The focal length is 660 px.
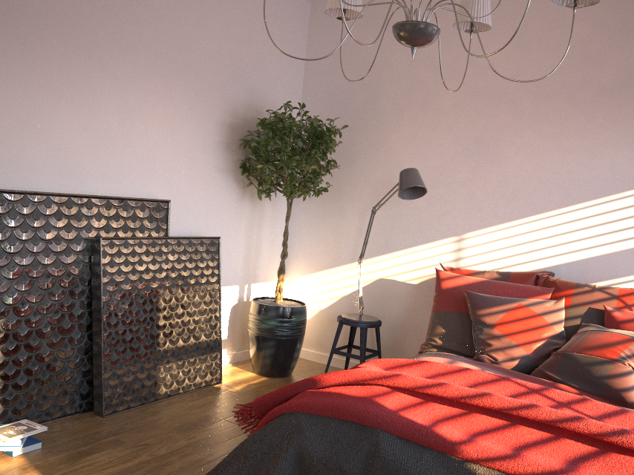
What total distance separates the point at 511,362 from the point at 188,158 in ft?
8.03

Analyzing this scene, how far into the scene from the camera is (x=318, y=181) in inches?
185

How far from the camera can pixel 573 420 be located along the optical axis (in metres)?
2.45

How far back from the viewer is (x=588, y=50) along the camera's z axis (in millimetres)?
4295

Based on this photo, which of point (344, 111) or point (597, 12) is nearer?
point (597, 12)

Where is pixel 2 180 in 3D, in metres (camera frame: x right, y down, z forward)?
(-1.59, -0.29, 3.35)

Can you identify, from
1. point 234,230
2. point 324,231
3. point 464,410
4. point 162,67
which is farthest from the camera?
point 324,231

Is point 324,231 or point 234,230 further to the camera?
point 324,231

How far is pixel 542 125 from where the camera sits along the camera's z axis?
4448mm

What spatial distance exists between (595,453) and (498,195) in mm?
2480

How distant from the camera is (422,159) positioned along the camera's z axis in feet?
16.1

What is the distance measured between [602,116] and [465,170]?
97 centimetres

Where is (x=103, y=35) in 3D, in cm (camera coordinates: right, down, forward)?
(-120, -114, 377)

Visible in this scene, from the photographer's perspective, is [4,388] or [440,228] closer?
[4,388]

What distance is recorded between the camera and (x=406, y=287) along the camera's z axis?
16.3 feet

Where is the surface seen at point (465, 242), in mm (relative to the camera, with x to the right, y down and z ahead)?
(1070, 35, 4735)

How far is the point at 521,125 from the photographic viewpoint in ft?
14.8

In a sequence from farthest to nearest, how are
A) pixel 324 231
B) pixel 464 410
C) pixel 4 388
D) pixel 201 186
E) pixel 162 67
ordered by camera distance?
pixel 324 231, pixel 201 186, pixel 162 67, pixel 4 388, pixel 464 410

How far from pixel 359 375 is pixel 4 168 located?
2061 millimetres

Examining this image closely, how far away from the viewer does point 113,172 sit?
3934 millimetres

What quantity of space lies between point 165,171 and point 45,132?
89 cm

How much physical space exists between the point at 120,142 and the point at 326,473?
2.36 meters

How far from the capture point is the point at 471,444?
245 cm
